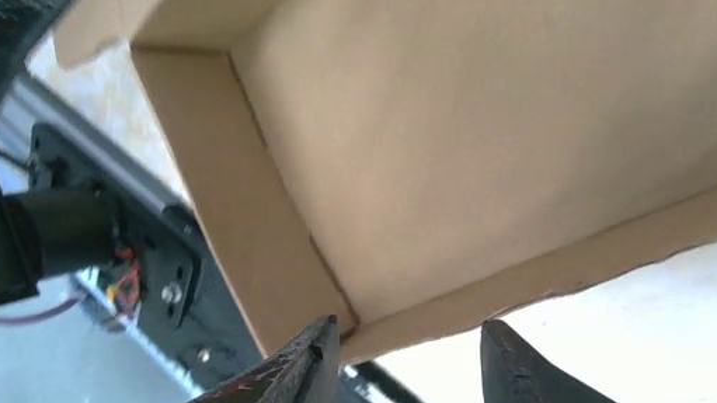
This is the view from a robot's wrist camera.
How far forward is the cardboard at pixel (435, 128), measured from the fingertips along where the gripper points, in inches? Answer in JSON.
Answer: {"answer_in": 5.3}
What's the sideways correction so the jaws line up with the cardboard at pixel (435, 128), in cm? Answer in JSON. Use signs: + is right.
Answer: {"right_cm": 1.2}
